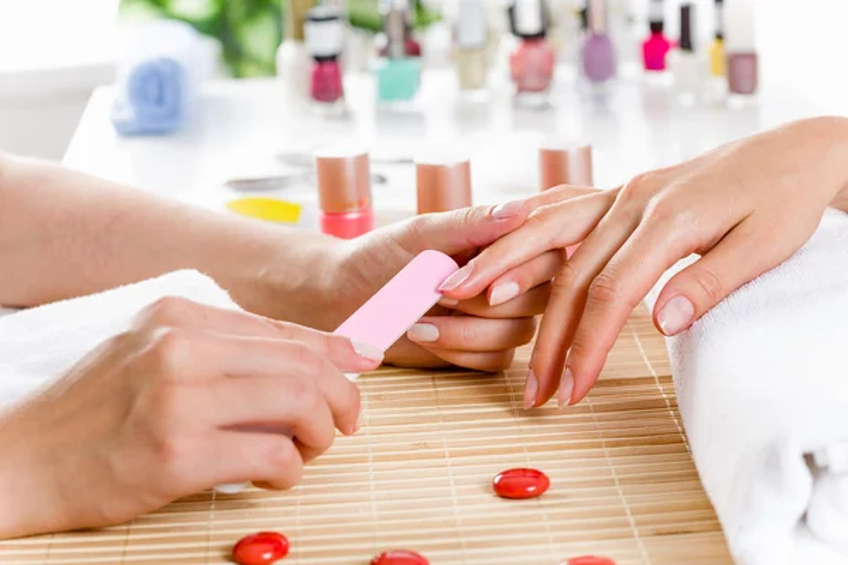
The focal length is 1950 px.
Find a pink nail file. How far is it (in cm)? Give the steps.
Pixel: (390, 312)
Edges: (218, 490), (444, 256)
Span in the image = √((444 − 218)² + (490 − 256)²) = 325 px
True span ≈ 14.8 cm
Depth = focal length × true span ÷ span in the image = 1950 × 14.8 ÷ 325 = 88.8 cm
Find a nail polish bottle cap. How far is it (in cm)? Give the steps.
Pixel: (342, 178)
Edges: (339, 144), (346, 212)
Span in the image = √((346 − 339)² + (212 − 144)²) = 68 px
True span ≈ 3.9 cm
Depth = focal length × true span ÷ span in the image = 1950 × 3.9 ÷ 68 = 111.8 cm
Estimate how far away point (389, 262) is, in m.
0.96
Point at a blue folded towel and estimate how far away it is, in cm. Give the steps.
Pixel: (157, 79)
Edges: (136, 134), (178, 21)
Span in the image = √((178 − 136)² + (134 − 21)²) = 121 px
True span ≈ 8.7 cm
Depth = focal length × true span ÷ span in the image = 1950 × 8.7 ÷ 121 = 140.2 cm
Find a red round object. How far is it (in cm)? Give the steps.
Pixel: (520, 483)
Edges: (492, 485), (550, 482)
Span in the image = √((550 − 492)² + (485 − 482)²) = 58 px
True span ≈ 2.4 cm
Depth = focal length × true span ÷ span in the image = 1950 × 2.4 ÷ 58 = 80.7 cm
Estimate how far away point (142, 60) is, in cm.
139.8
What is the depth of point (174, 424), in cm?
79.2
